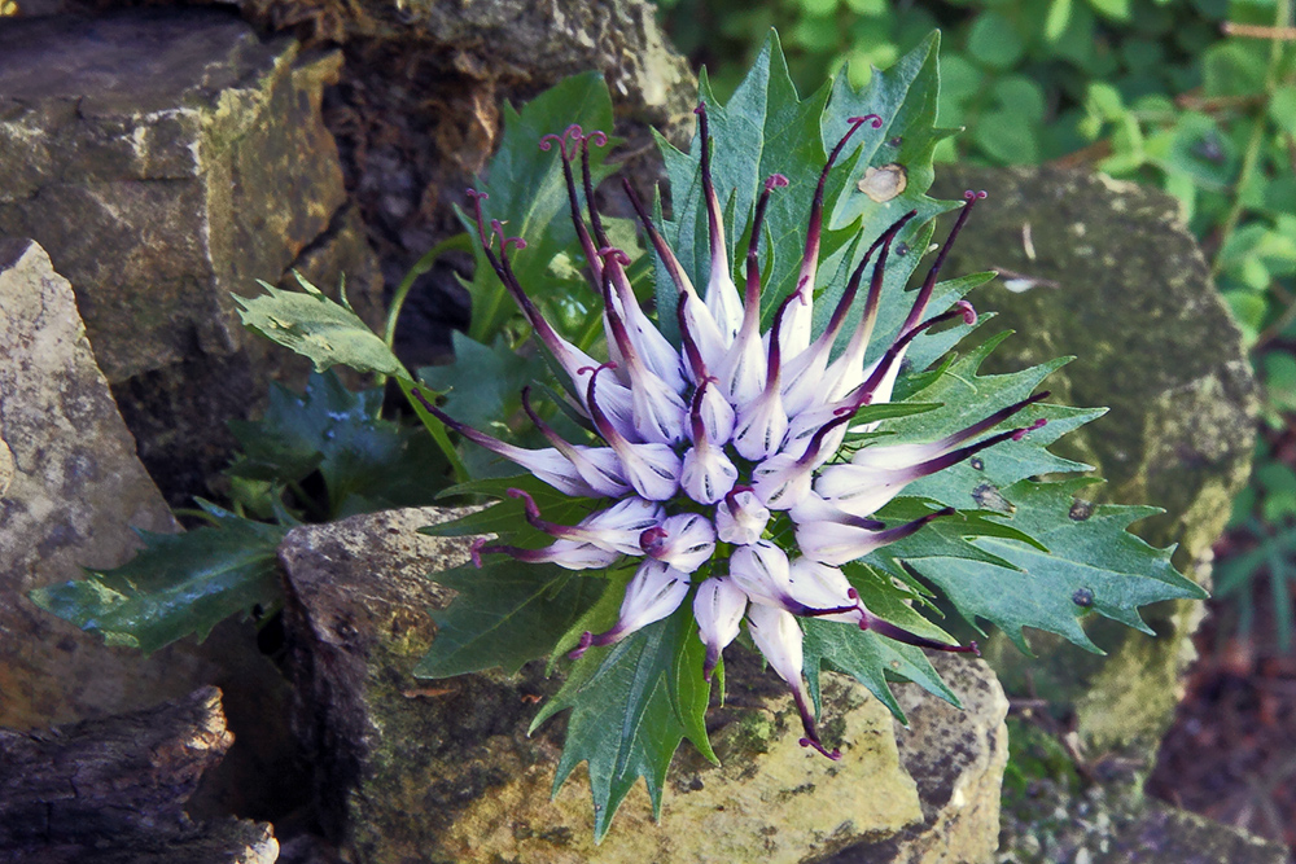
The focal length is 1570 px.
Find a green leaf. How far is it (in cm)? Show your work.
Pixel: (743, 172)
Opposite edges: (673, 333), (776, 38)
Apparent size = sqrt((776 - 673)^2 + (333 - 38)^2) = 312 px
Actual size: about 3.4 cm
Depth = focal length * actual size / apparent size = 1570 * 3.4 / 312 = 17.1 cm
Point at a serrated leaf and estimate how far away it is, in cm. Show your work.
Pixel: (1060, 571)
Opposite edges: (920, 574), (1169, 561)
Apparent size = sqrt((1169 - 920)^2 + (574 - 561)^2) = 249 px
Actual size: about 2.7 cm
Depth = focal length * actual size / apparent size = 1570 * 2.7 / 249 = 17.0 cm
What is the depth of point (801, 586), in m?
0.145
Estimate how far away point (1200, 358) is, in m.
0.238
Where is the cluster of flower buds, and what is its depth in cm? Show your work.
Pixel: (731, 433)
Opposite edges: (596, 132), (835, 754)
Apparent size = sqrt((835 - 596)^2 + (754 - 132)^2) = 666 px
Actual size: about 6.2 cm
Depth = focal length * actual size / apparent size = 1570 * 6.2 / 666 = 14.6 cm
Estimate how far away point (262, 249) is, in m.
0.200
